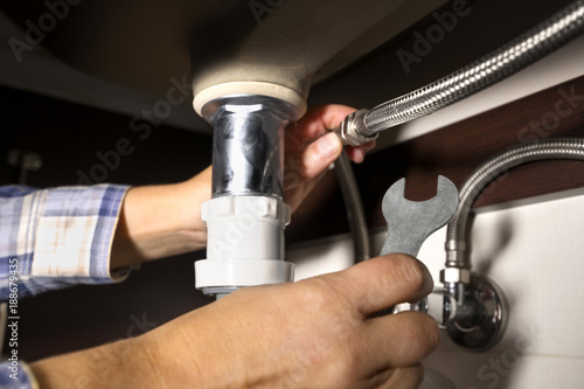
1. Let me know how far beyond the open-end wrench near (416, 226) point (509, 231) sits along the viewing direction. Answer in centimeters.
12
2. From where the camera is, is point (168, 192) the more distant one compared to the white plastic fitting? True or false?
true
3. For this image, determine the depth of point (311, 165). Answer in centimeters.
54
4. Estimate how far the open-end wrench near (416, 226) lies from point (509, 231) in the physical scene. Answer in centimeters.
14
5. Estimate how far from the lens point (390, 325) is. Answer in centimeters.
40
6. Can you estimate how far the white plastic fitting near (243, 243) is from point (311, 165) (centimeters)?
11
